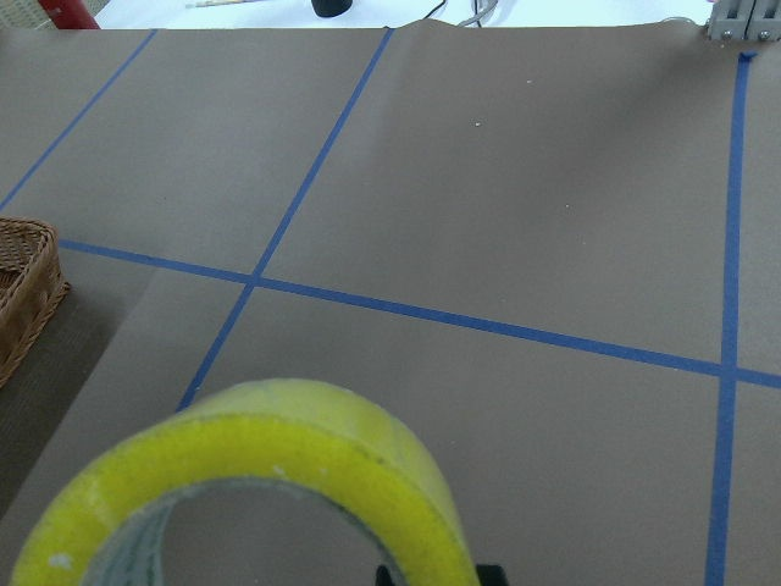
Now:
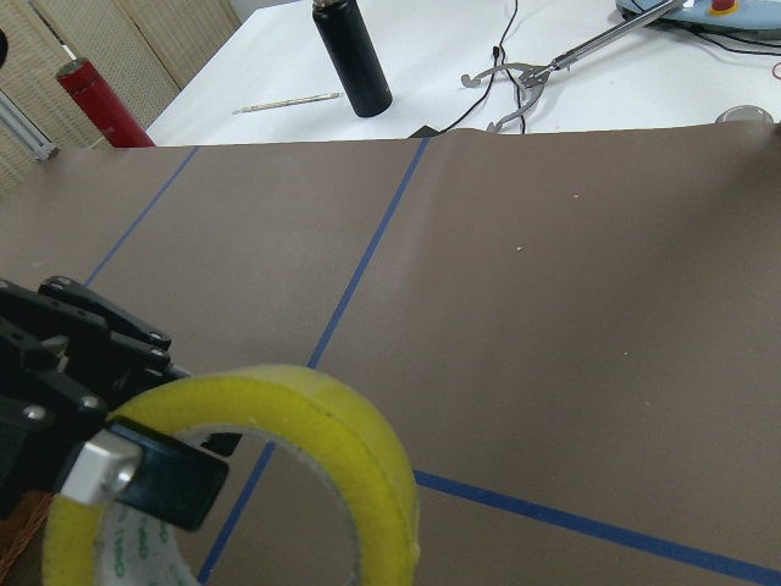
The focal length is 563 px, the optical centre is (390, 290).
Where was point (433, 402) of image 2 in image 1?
[400, 248]
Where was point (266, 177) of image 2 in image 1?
[231, 59]
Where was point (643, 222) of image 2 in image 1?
[587, 103]
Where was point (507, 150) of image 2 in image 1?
[467, 41]
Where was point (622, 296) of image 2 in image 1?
[567, 161]
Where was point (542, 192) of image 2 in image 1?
[500, 77]
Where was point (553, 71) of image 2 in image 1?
out of view
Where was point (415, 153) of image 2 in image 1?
[381, 40]
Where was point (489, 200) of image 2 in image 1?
[452, 83]
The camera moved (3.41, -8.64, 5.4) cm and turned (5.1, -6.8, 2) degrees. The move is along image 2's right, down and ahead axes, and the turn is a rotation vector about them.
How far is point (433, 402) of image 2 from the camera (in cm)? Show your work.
Match in image 1: (400, 248)
Lens distortion: small
With the camera's turn undone = (400, 248) rotated by (-5.1, 6.8, -2) degrees = (467, 297)
Disparity in y = 297 - 402 = -105 px
Pixels from centre = 297 - 290 = 7 px
Depth = (focal length * move down - pixels from centre * move ahead) / disparity = (563 * (-8.64) - 7 * 5.4) / (-105) = (-4864.32 - 37.8) / (-105) = -4902.12 / (-105) = 46.7 cm
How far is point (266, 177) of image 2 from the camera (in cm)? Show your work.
Match in image 1: (231, 59)
Lens distortion: small
With the camera's turn undone = (231, 59) rotated by (-5.1, 6.8, -2) degrees = (298, 125)
Disparity in y = 125 - 177 = -52 px
Pixels from centre = 125 - 290 = -165 px
Depth = (focal length * move down - pixels from centre * move ahead) / disparity = (563 * (-8.64) - (-165) * 5.4) / (-52) = (-4864.32 - (-891)) / (-52) = -3973.32 / (-52) = 76.4 cm
